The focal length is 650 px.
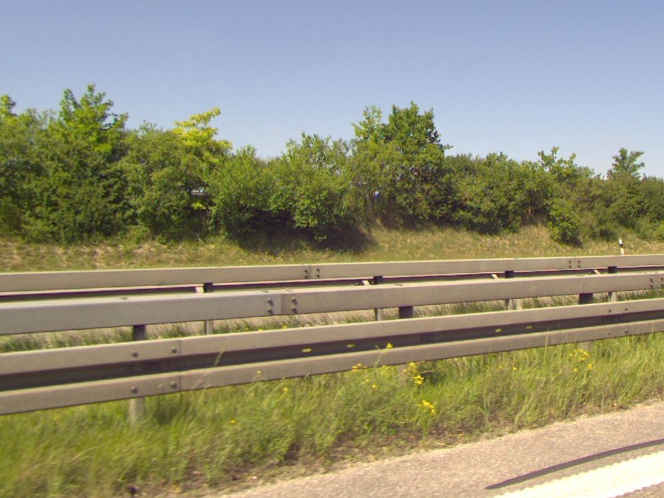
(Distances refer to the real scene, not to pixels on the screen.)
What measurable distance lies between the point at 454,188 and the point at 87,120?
20526 mm

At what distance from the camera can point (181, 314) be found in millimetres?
4231

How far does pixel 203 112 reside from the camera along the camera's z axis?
34.5 m

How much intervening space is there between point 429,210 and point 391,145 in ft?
16.9

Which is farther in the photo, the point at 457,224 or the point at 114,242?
the point at 457,224

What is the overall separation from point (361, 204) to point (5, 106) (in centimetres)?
1835

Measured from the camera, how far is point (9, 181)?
28.9 metres

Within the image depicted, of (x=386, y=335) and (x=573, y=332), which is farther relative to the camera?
(x=573, y=332)

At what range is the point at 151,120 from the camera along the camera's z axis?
32129 millimetres

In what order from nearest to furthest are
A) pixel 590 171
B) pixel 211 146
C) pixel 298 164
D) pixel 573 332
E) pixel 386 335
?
1. pixel 386 335
2. pixel 573 332
3. pixel 298 164
4. pixel 211 146
5. pixel 590 171

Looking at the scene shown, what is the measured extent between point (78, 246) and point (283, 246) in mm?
9282

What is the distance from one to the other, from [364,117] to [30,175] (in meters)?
18.7

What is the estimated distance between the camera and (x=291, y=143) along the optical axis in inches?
1280

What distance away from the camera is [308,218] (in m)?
35.2

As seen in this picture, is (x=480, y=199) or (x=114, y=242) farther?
(x=480, y=199)

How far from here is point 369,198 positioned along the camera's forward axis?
37.7 metres

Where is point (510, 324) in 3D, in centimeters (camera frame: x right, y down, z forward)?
(145, 59, 522)

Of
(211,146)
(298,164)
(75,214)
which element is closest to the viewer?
(75,214)

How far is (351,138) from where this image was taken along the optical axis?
39020mm

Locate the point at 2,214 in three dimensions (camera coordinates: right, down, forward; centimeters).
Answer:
(-1366, -141, 2849)

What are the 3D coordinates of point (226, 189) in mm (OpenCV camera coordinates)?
(-4798, -2650, 30534)

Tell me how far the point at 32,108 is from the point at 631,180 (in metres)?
39.5

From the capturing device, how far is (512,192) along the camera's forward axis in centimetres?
4230
